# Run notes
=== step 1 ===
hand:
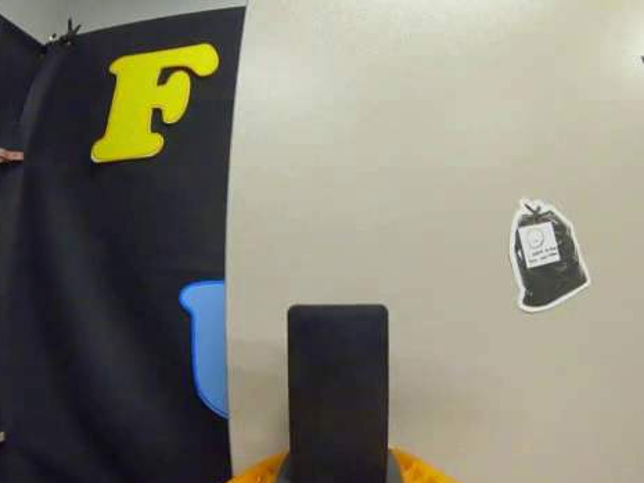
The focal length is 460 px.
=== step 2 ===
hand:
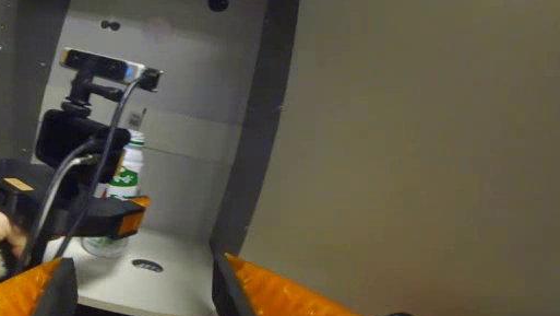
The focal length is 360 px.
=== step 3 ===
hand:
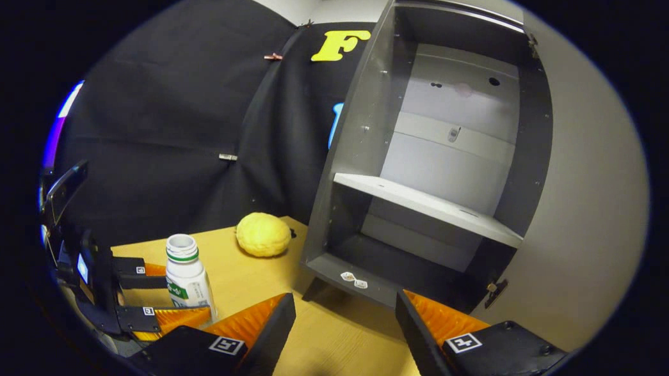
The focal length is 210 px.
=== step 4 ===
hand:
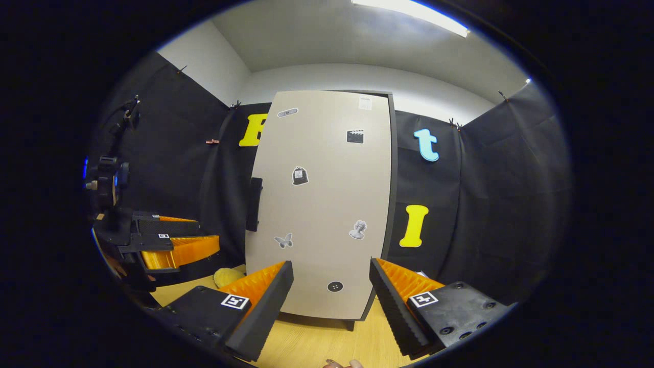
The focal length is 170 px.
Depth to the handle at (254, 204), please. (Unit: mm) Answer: 414 mm.
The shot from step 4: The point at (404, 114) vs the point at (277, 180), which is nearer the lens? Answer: The point at (277, 180).
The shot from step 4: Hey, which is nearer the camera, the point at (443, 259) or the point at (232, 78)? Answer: The point at (443, 259).
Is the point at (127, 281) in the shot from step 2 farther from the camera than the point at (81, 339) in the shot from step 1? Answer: No.
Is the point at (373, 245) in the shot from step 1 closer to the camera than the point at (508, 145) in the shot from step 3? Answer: Yes.
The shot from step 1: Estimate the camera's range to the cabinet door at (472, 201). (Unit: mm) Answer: 210 mm.
